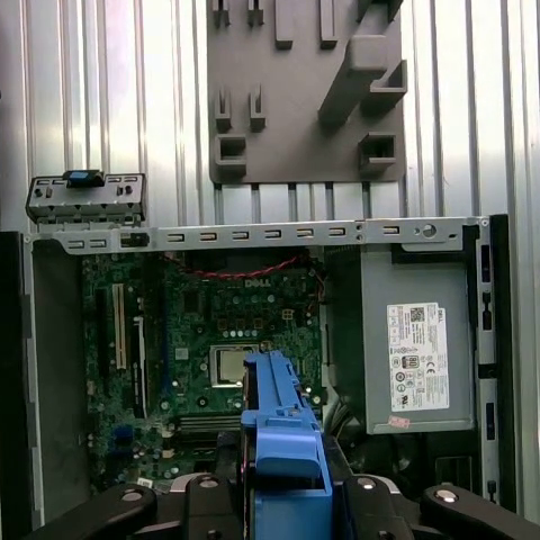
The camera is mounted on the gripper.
Please, the length of the white sticker at x=415, y=325 in centimeters? Digits only.

7.7

Width of the white sticker at x=415, y=325 please. Use centimeters. Digits only.

4.2

